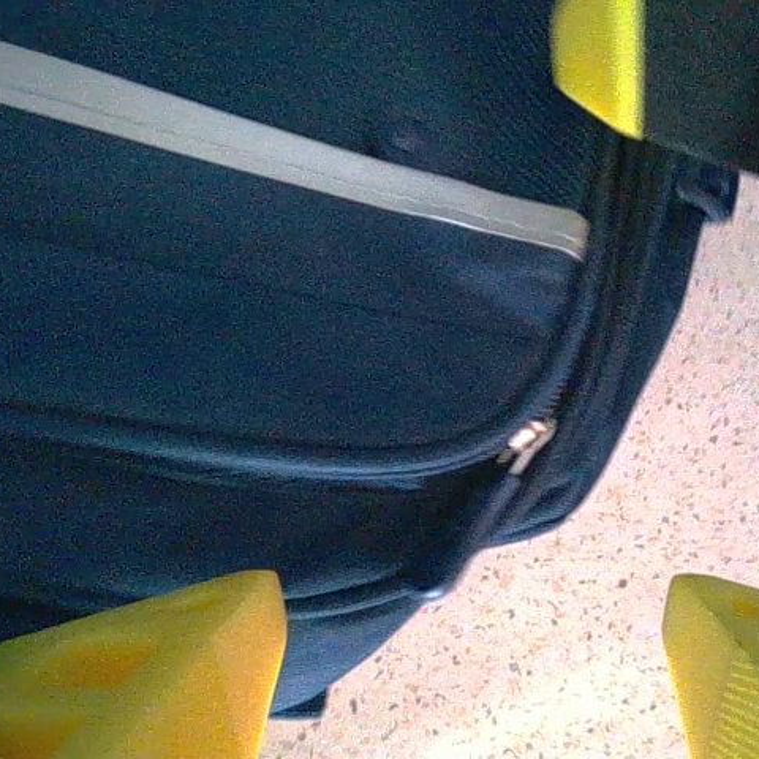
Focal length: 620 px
**Question:** Compute the distance from the fingertips to the large dark navy fabric backpack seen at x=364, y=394.
**Answer:** 1.9 inches.

